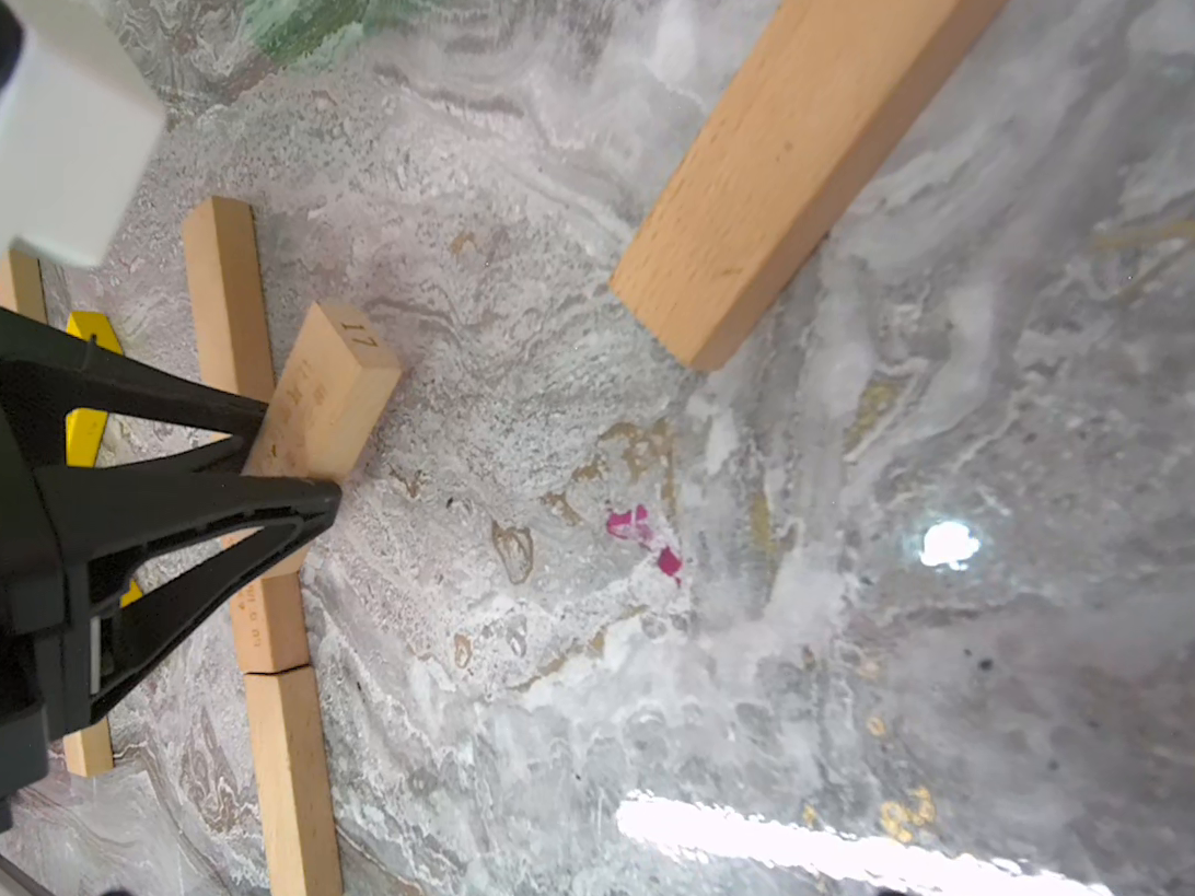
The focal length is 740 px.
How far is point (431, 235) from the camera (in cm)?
19.7
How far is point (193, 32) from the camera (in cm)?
27.0
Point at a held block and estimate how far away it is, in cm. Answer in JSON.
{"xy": [336, 373], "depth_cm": 18.2}
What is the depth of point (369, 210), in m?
0.212
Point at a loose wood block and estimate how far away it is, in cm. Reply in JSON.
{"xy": [831, 101], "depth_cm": 11.5}
